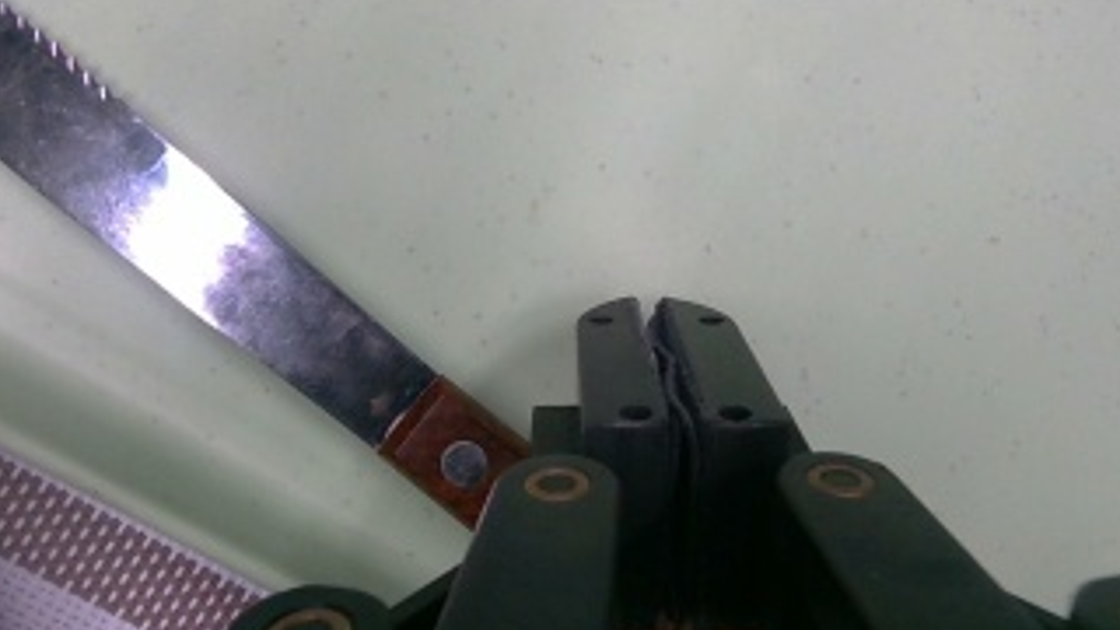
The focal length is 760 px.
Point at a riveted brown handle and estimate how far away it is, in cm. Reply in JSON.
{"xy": [453, 446], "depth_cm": 10.2}
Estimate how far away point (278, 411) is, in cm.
10.0
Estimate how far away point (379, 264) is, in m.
0.102
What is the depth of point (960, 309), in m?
0.116
